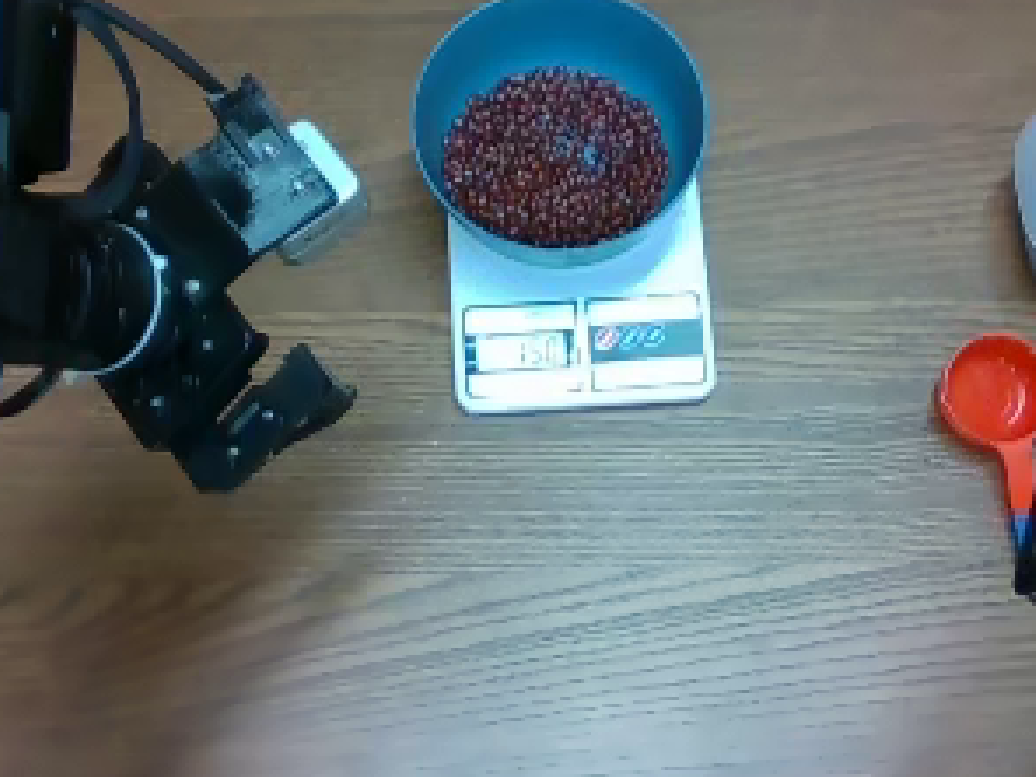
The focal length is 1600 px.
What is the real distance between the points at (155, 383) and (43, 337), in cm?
6.8
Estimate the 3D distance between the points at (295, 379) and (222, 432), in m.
0.036
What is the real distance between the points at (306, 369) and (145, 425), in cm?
6.5
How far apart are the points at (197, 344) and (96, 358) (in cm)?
4.0
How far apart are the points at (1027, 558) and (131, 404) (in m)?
0.367
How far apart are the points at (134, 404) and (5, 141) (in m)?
0.138
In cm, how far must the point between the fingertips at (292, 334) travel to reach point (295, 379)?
9.5
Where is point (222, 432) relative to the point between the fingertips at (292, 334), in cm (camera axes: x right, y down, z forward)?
-1.4, 3.9, -8.6
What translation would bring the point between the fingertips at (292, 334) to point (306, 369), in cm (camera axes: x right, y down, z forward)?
2.0, 1.4, -9.4
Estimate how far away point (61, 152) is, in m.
0.546
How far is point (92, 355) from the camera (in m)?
0.574
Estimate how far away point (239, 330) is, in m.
0.592
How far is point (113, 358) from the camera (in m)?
0.583
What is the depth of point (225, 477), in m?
0.614
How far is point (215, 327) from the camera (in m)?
0.598
